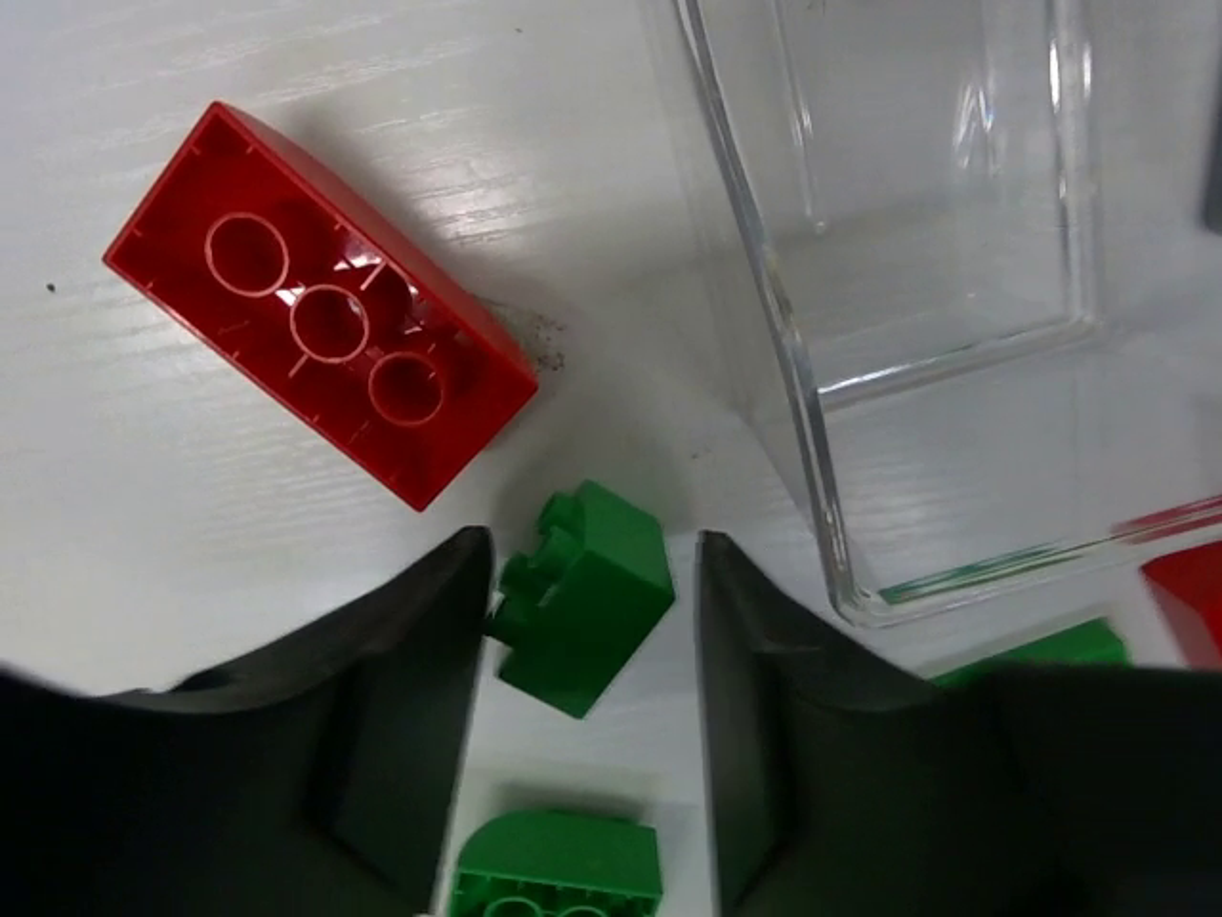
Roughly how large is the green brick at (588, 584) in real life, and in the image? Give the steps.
Real size ≈ 4.1 cm
Opposite edges: (519, 688), (638, 510)
Size in pixels = sqrt((638 - 519)^2 + (688 - 510)^2) = 214 px
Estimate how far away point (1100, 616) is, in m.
0.172
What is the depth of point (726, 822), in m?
0.094
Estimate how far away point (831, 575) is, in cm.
16.5
